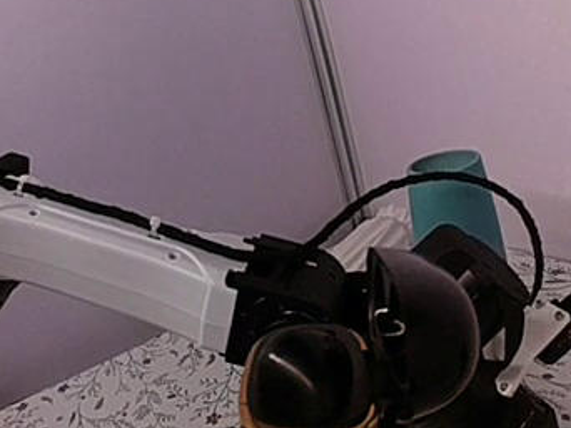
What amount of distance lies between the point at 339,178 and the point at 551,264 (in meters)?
0.430

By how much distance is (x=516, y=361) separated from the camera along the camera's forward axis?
35.1cm

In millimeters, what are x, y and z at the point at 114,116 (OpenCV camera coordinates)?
(-245, -136, 781)

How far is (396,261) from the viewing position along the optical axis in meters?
0.093

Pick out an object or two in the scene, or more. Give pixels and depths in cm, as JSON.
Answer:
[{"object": "black charging case", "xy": [308, 403], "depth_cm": 7.7}]

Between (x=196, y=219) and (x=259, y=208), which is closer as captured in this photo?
(x=196, y=219)

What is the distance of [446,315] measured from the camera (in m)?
0.080

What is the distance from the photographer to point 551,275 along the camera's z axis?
0.660 metres

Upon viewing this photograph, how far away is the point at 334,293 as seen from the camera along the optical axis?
332mm

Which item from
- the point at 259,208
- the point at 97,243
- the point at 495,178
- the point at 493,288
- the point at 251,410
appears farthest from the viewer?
the point at 259,208

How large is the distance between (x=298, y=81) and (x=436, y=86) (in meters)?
0.261

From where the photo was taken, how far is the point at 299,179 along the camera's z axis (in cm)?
96.5

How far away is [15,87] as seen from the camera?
2.299 feet

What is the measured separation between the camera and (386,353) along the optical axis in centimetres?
8.3

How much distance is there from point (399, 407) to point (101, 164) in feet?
2.500

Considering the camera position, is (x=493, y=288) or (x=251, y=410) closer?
(x=251, y=410)

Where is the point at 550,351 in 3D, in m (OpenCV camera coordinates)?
(0.185, 0.101, 0.367)

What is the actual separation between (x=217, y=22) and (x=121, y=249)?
0.604 meters
